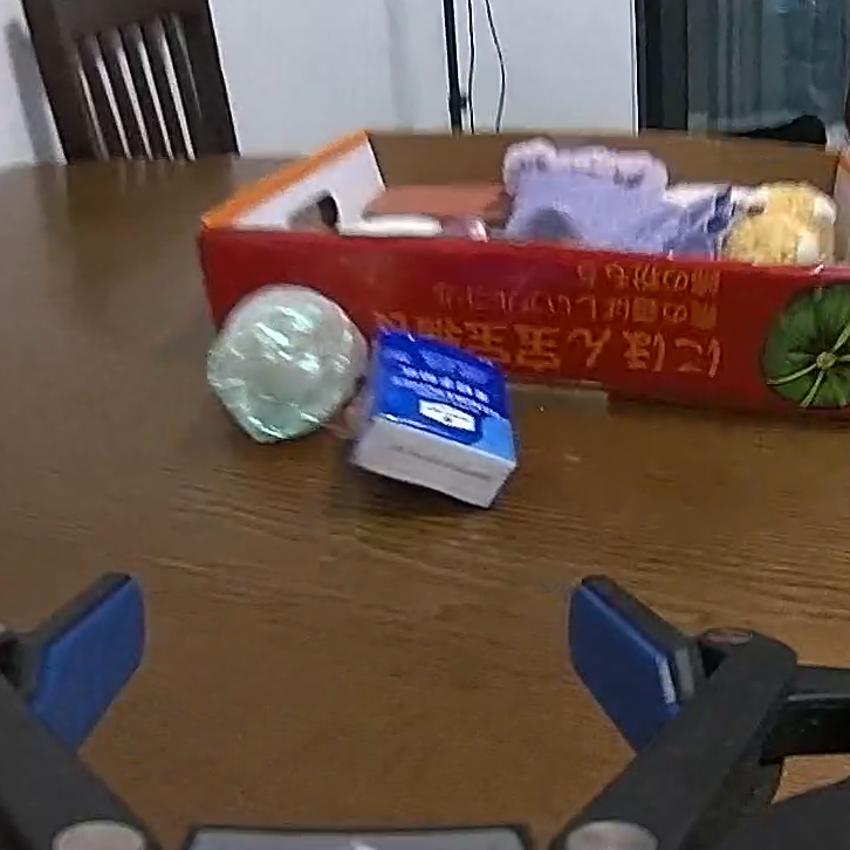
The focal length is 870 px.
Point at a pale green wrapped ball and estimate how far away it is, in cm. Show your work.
Pixel: (288, 361)
Opposite edges: (229, 417), (340, 307)
Size in pixels = √((340 − 229)² + (417 − 307)²) = 156 px
Actual size ≈ 6.4 cm
Distance = focal length × actual size / size in pixels = 870 × 6.4 / 156 = 35.7 cm
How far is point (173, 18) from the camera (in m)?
1.220
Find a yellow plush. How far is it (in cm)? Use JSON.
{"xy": [780, 232], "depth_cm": 39.2}
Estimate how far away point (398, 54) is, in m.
2.014
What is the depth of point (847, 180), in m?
0.440
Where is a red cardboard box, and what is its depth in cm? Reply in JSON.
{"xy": [593, 337], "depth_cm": 35.2}
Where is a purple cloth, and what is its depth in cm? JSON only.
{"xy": [593, 203], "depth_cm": 44.5}
